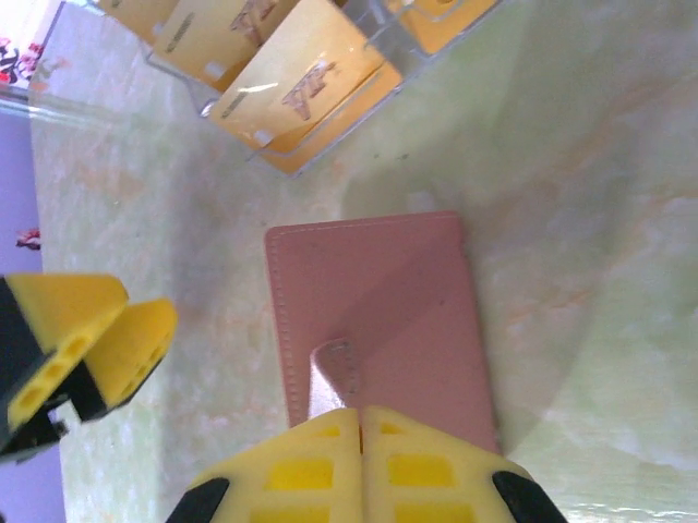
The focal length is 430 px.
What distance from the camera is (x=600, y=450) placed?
14.4 centimetres

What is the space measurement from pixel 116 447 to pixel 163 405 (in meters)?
0.119

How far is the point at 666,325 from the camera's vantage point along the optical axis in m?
0.132

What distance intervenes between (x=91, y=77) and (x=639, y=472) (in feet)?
1.862

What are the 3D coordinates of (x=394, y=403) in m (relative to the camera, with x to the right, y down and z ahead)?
(0.014, 0.048, 0.143)

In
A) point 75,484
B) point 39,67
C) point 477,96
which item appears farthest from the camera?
point 39,67

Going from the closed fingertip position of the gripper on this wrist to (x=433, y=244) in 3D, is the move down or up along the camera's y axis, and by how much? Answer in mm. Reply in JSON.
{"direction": "up", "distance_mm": 43}

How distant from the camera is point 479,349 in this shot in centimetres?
16.6

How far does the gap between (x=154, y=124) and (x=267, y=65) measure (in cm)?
21.6

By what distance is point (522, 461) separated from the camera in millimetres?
161

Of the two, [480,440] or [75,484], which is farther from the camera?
[75,484]

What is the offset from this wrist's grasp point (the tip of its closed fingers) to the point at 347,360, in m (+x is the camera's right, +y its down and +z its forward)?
(-0.003, -0.004, 0.047)

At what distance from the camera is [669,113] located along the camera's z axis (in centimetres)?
13.2

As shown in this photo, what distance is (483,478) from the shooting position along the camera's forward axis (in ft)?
0.203

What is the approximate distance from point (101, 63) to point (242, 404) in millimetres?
393

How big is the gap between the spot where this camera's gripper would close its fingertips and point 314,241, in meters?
0.070

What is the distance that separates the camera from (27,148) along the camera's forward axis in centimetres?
68.4

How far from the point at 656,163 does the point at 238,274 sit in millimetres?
230

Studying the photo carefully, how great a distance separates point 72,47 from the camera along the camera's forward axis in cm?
50.1

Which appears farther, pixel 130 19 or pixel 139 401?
pixel 139 401

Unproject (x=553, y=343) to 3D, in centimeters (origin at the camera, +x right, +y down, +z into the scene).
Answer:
(7.4, 3.0, 15.4)

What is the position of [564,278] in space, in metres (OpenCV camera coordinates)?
(0.076, 0.006, 0.152)

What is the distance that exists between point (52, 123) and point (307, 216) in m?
0.509

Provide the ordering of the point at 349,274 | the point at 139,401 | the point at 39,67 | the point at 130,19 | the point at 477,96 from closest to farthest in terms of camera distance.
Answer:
the point at 349,274
the point at 477,96
the point at 130,19
the point at 139,401
the point at 39,67

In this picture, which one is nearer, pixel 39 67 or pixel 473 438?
pixel 473 438

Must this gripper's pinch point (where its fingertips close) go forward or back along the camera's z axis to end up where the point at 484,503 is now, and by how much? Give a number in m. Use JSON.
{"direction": "back", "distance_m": 0.036}

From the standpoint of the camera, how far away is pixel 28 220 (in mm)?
659
